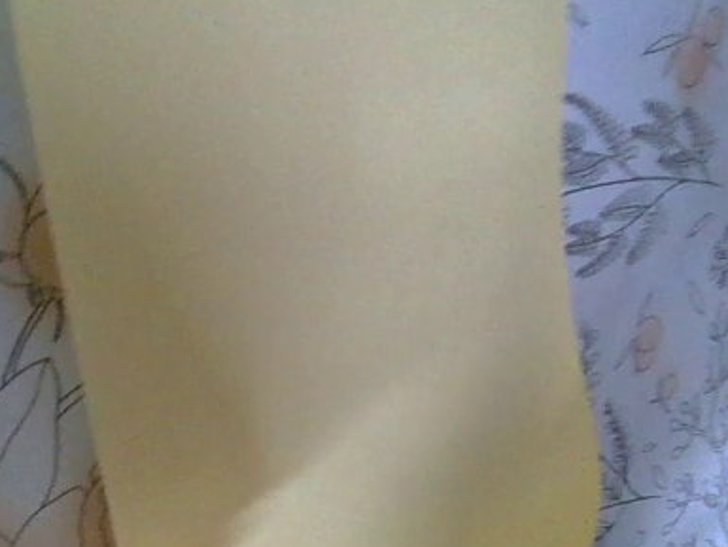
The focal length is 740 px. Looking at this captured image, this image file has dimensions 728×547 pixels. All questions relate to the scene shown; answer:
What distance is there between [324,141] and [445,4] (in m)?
0.030

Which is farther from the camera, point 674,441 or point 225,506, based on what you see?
point 674,441

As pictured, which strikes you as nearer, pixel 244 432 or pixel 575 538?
pixel 244 432

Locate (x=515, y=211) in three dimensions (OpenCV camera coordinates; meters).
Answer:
(0.027, -0.011, 0.133)

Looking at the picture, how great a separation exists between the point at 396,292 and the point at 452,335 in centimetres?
1.6

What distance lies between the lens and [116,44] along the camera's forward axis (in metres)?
0.084

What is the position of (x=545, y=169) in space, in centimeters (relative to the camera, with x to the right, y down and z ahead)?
(3.3, -1.9, 13.7)

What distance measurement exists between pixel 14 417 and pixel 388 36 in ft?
0.235

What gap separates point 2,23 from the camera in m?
0.076

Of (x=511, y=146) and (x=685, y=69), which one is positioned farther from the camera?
(x=685, y=69)

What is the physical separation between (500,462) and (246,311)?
0.069 m

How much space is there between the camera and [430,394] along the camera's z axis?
12.7 cm

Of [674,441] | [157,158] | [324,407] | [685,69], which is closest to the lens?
[157,158]

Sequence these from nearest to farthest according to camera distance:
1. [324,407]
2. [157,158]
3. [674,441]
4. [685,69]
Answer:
1. [157,158]
2. [324,407]
3. [685,69]
4. [674,441]

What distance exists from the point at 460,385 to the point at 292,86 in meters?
0.061

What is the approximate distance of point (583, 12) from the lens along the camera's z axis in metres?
0.138

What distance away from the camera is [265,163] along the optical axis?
0.324ft

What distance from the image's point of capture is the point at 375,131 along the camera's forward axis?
110 millimetres

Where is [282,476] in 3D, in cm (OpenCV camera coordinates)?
(-1.2, 3.0, 10.8)

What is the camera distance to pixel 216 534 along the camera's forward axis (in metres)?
0.102

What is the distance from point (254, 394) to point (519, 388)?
0.200ft

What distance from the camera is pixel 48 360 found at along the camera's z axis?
8.4 centimetres

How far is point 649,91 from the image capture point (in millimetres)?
156
